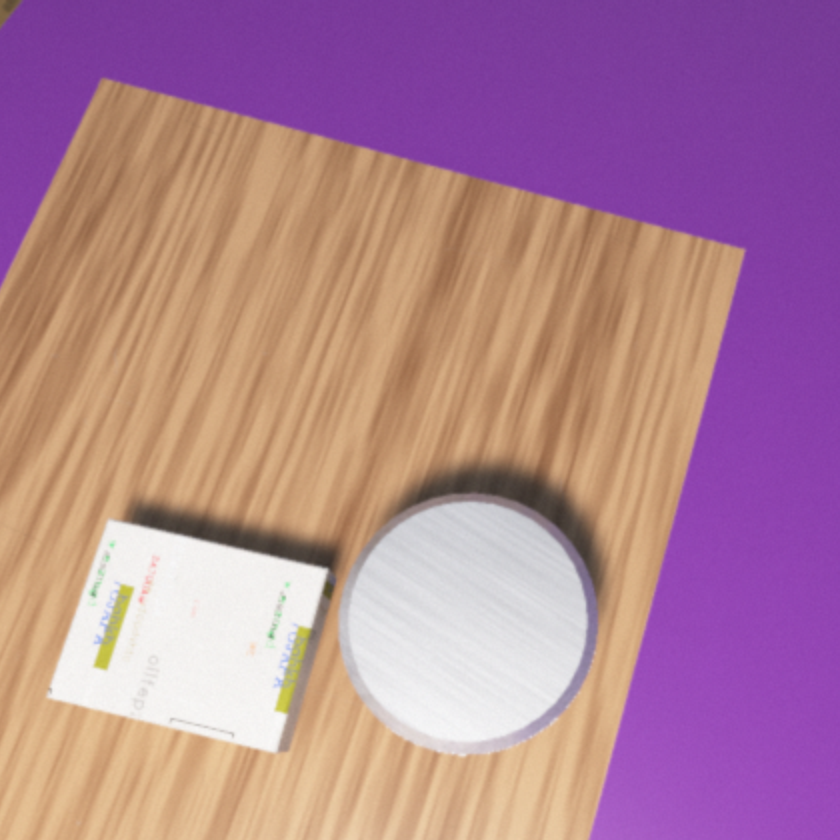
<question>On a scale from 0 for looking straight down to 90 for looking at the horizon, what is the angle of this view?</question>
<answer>19°</answer>
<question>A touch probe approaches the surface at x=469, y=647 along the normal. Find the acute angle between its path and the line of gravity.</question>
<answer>0°</answer>
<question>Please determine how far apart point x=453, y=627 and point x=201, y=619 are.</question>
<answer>3.4 inches</answer>
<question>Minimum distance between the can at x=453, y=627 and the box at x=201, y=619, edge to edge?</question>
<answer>0.4 inches</answer>
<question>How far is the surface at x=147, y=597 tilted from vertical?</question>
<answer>90°</answer>
